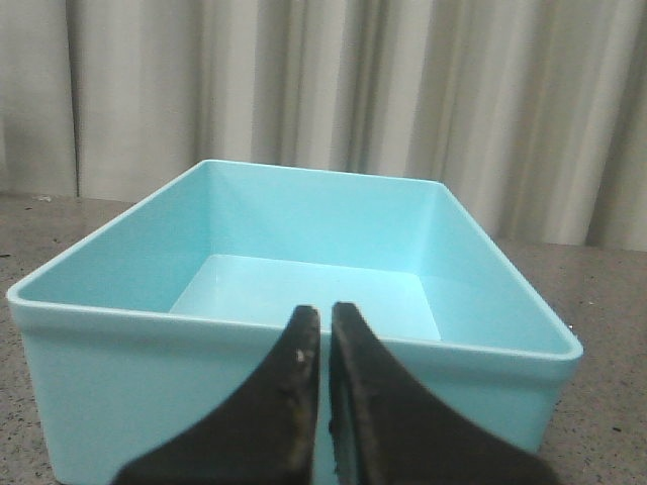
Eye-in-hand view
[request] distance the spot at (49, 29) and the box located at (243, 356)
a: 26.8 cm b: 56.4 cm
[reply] b
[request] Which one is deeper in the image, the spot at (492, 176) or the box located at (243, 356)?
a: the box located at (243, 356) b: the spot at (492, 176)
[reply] b
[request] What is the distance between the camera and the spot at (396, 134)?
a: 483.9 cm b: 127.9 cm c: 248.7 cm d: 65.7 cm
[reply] d
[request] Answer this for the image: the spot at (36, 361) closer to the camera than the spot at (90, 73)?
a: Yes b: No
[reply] a
